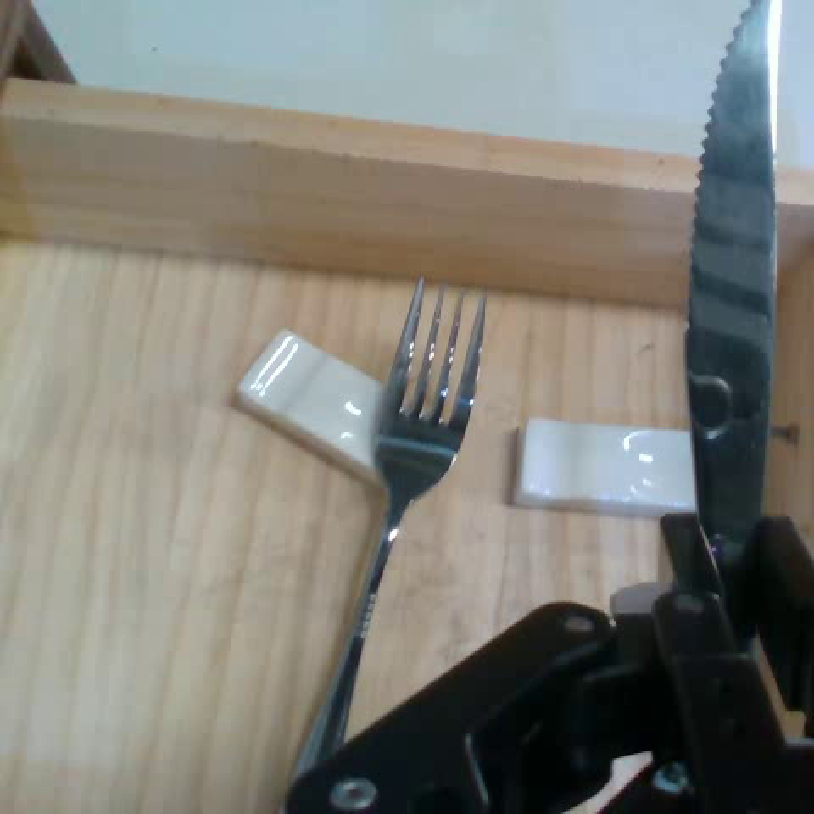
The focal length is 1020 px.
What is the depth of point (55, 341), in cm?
41.5
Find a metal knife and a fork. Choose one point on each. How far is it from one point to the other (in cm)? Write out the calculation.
Metal knife: pixel (733, 263), depth ≈ 16.9 cm
Fork: pixel (416, 441), depth ≈ 38.5 cm
Difference in the image plane ≈ 8.7 cm
Depth difference = 38.5 − 16.9 = 21.6 cm
Total distance = √(difference in the image plane² + depth difference²) = √(8.7² + 21.6²) = 23.3 cm
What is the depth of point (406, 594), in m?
0.39
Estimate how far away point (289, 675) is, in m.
0.38
